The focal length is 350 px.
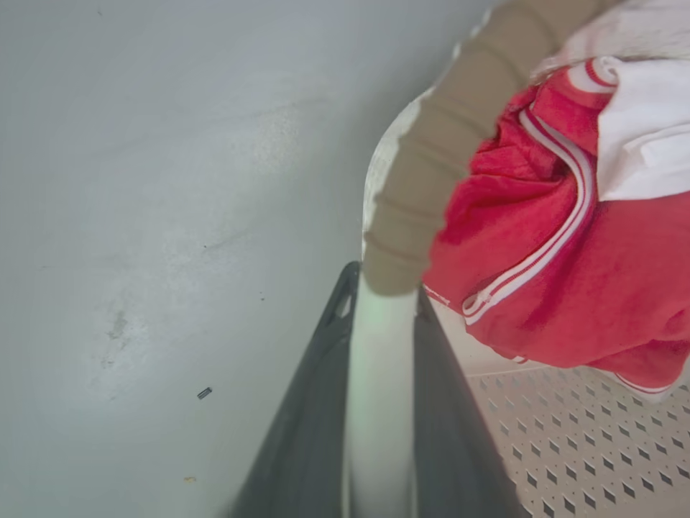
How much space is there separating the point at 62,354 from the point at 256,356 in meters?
0.101

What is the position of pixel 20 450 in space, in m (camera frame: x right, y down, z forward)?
(-0.190, 0.113, 0.222)

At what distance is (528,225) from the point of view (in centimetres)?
18.8

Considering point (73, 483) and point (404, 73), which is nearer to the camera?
point (404, 73)

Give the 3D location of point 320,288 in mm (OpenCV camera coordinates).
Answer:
(-12, 15, 193)

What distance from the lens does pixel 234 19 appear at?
0.502ft

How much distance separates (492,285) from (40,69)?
238 mm

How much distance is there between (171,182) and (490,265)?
17.2cm

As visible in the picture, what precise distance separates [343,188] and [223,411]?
5.80 inches

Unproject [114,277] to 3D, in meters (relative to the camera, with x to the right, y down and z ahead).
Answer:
(-0.114, 0.009, 0.189)

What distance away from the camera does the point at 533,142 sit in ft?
0.575

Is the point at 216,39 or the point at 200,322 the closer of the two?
the point at 216,39

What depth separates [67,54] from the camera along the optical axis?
0.157m

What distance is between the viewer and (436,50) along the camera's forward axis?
0.515 feet

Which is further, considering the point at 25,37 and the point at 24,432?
the point at 24,432

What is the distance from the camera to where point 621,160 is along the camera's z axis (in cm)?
16.0

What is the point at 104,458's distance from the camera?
0.739 feet

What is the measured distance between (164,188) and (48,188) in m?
0.053

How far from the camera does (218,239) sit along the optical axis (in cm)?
18.4

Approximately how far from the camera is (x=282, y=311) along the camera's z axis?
197 millimetres

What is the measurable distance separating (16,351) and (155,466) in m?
0.101
